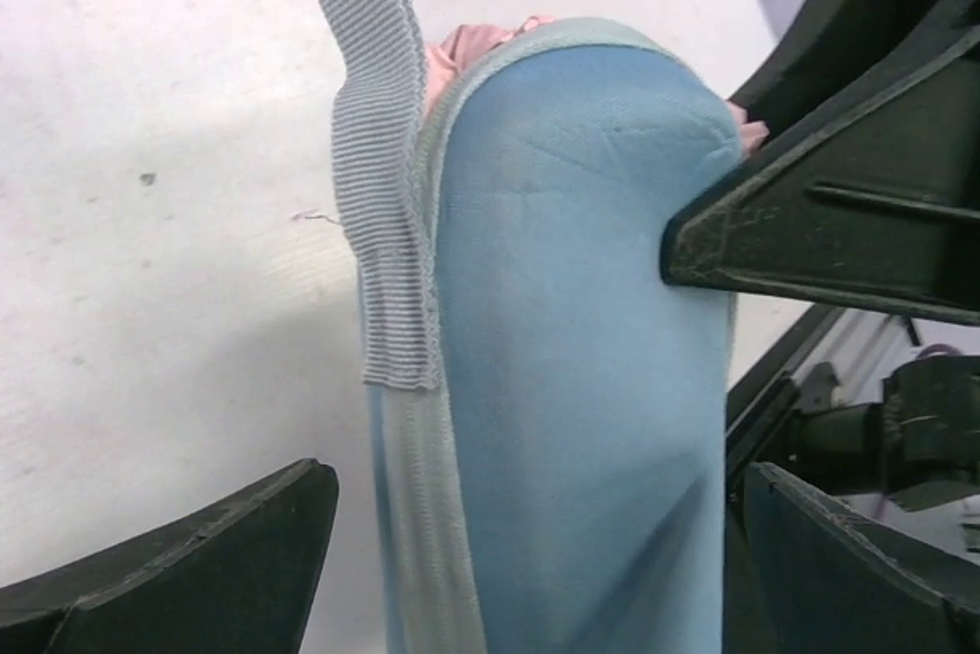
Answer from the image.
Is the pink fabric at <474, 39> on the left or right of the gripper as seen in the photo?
left
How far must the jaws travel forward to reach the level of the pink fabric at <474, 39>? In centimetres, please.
5.2 cm
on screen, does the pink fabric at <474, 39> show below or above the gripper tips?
above
